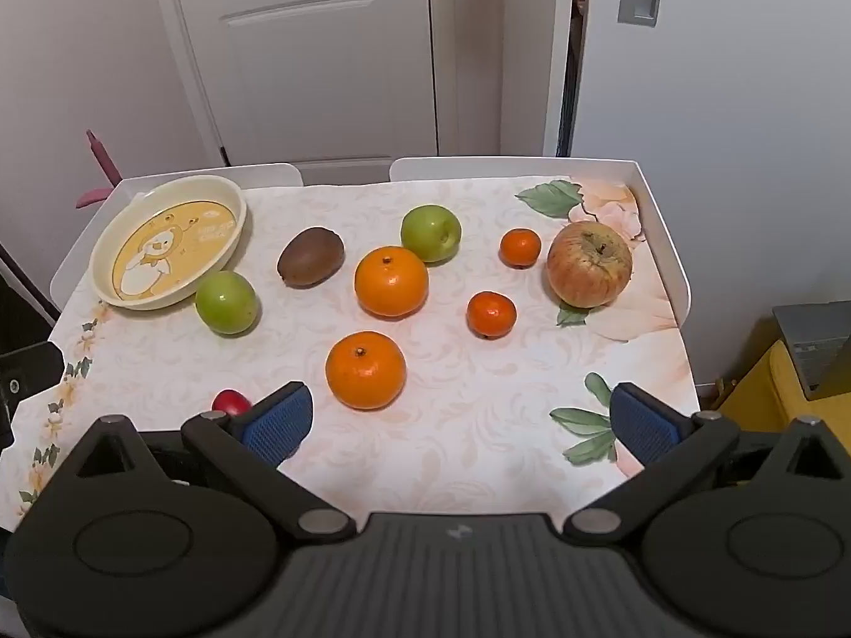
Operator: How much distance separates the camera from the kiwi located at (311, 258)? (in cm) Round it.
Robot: 40 cm
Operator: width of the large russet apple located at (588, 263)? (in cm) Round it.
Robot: 7 cm
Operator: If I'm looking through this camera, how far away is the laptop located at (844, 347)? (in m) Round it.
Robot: 0.53 m
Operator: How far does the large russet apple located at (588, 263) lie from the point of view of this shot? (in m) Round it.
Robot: 0.35 m
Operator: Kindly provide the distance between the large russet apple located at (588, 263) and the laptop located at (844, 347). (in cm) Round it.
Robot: 54 cm
